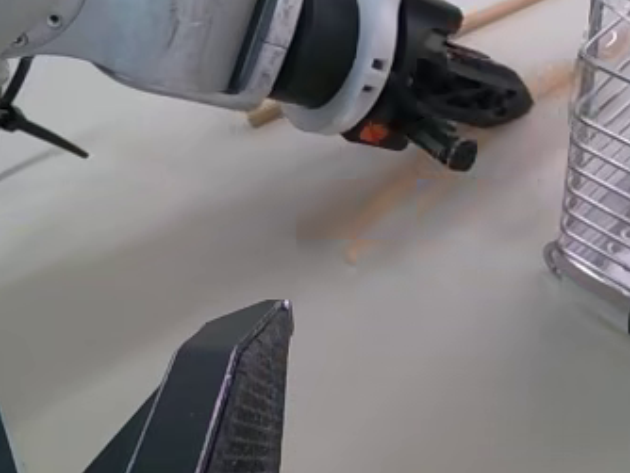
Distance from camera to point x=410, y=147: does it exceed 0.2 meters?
Yes.
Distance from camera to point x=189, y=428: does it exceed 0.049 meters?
Yes.
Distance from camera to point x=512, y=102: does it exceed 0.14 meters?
Yes.
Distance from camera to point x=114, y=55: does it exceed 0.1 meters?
Yes.
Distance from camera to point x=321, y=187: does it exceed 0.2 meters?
Yes.
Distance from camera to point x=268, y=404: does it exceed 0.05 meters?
Yes.
